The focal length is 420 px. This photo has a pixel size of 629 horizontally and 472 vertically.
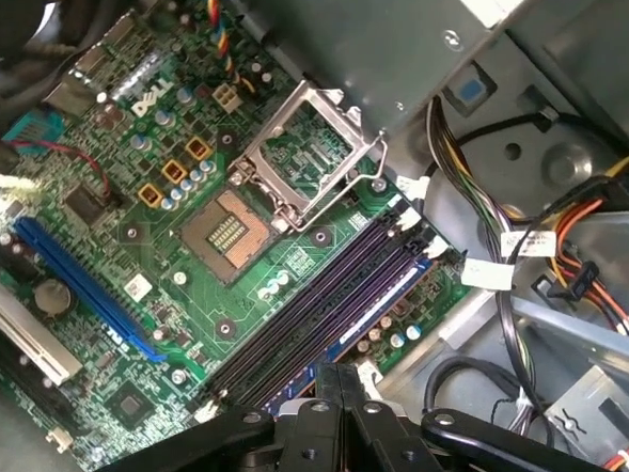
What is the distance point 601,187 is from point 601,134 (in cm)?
7.6

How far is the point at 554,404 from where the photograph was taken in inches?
7.75

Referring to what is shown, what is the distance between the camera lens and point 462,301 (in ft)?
0.812

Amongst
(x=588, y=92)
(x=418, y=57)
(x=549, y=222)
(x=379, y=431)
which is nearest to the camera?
(x=379, y=431)

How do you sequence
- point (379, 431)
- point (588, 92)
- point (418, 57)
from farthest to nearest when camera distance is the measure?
point (588, 92) → point (418, 57) → point (379, 431)

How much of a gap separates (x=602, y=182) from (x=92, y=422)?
0.292 metres

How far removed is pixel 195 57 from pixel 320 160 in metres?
0.090

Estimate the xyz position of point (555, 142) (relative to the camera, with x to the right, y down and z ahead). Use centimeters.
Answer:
(14.0, -5.4, 24.7)

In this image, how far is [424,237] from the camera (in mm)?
219

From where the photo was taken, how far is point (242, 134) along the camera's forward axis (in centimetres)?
23.5

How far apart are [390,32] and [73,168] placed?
0.631 feet

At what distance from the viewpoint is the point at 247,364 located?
0.763 feet

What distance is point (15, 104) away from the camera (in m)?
0.177

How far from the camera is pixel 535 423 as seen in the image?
0.756ft

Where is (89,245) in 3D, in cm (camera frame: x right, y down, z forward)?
(-12.8, 0.5, 23.6)

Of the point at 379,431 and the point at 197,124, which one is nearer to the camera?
the point at 379,431

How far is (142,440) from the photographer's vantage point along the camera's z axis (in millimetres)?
240

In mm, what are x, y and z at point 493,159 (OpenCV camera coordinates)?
(104, -44, 246)

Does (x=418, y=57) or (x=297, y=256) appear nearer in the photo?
(x=418, y=57)

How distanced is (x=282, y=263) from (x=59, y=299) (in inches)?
4.99

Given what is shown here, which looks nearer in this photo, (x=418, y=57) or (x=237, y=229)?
(x=418, y=57)

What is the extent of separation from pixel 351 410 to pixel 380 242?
12.7cm

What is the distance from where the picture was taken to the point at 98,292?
232 mm
